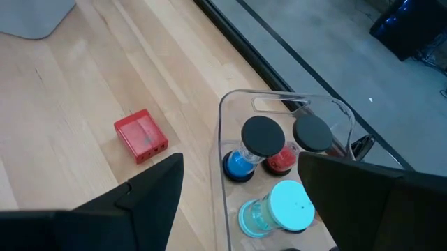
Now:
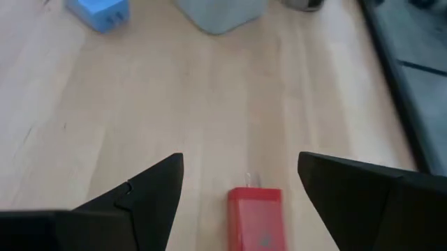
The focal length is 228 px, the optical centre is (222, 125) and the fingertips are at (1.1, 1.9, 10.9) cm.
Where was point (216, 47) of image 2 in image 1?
[52, 46]
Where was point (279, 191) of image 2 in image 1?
[145, 110]
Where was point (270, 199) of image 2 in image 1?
[140, 116]
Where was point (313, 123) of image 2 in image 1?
[157, 60]
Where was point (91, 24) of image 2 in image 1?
out of view
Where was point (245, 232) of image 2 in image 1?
[132, 141]
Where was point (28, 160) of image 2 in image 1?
out of view
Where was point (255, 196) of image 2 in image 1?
[128, 120]
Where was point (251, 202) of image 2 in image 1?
[127, 125]
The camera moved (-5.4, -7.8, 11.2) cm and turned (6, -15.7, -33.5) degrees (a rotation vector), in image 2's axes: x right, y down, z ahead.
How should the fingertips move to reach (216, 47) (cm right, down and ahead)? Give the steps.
Same point in image 1: (52, 46)
Lens distortion: small
Corrected for the turn = (52, 46) rotated by (-6, 15.7, 33.5) degrees = (188, 27)
Shift in x = 188 - 216 = -28 px
Pixels from centre = 188 - 222 = -34 px
Depth = (focal length * move right - pixels from centre * move ahead) / shift = (228 * (-5.4) - (-34) * 11.2) / (-28) = (-1231.2 - (-380.8)) / (-28) = -850.4 / (-28) = 30.4 cm
Right of the camera = (x - centre x) * depth / focal length = (216 - 222) * 30.4 / 228 = -0.8 cm
Down from the camera = (y - centre y) * depth / focal length = (47 - 125) * 30.4 / 228 = -10.4 cm
From the fingertips = (right, down, depth) - fingertips = (-0.8, -10.4, 30.4) - (1.1, 1.9, 10.9) = (-1.9, -12.3, 19.5) cm
Between the fingers? no
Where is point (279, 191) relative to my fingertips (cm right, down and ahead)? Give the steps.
Same point in image 1: (145, 110)
Lens distortion: small
Corrected for the turn = (145, 110) rotated by (-6, 15.7, 33.5) degrees = (220, 112)
Shift in y = 112 - 191 = -79 px
Pixels from centre = 112 - 125 = -13 px
Depth = (focal length * move down - pixels from centre * move ahead) / shift = (228 * (-7.8) - (-13) * 11.2) / (-79) = (-1778.4 - (-145.6)) / (-79) = -1632.8 / (-79) = 20.7 cm
Right of the camera = (x - centre x) * depth / focal length = (279 - 222) * 20.7 / 228 = 5.2 cm
Down from the camera = (y - centre y) * depth / focal length = (191 - 125) * 20.7 / 228 = 6.0 cm
From the fingertips = (right, down, depth) - fingertips = (5.2, 6.0, 20.7) - (1.1, 1.9, 10.9) = (4.1, 4.1, 9.8) cm
Between the fingers? no
